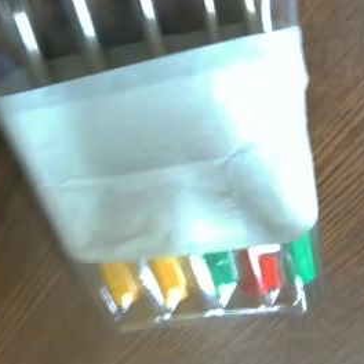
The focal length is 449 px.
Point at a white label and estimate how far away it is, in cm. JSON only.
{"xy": [160, 145], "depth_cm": 10.3}
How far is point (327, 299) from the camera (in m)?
0.163
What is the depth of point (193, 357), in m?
0.184
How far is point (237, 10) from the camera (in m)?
0.111
